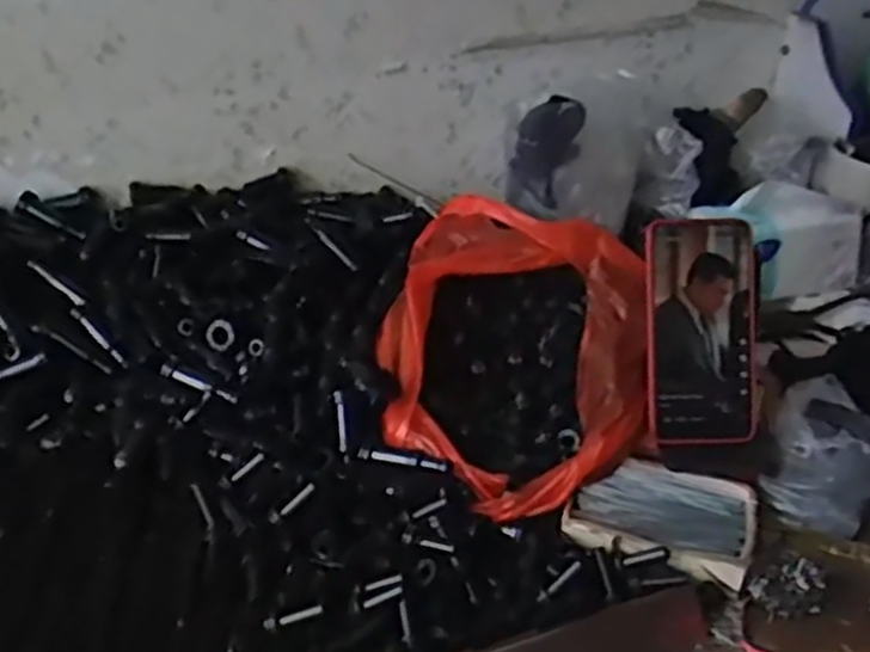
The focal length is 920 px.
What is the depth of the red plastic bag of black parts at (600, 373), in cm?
70.4
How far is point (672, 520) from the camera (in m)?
0.64
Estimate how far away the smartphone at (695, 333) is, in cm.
67.1
